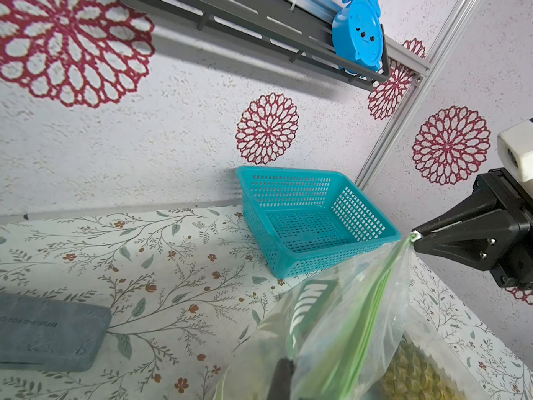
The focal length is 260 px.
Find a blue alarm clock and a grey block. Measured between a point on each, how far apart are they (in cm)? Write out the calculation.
Blue alarm clock: pixel (357, 28), depth ≈ 43.8 cm
Grey block: pixel (12, 331), depth ≈ 27.9 cm
Difference in the image plane ≈ 59.0 cm
Depth difference = 43.8 - 27.9 = 15.9 cm
Total distance = √(difference in the image plane² + depth difference²) = √(59.0² + 15.9²) = 61.1 cm
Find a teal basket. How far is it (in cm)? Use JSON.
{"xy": [314, 220], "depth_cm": 70.8}
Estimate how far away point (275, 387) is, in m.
0.077
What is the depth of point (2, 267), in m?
0.349
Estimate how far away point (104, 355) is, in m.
0.322
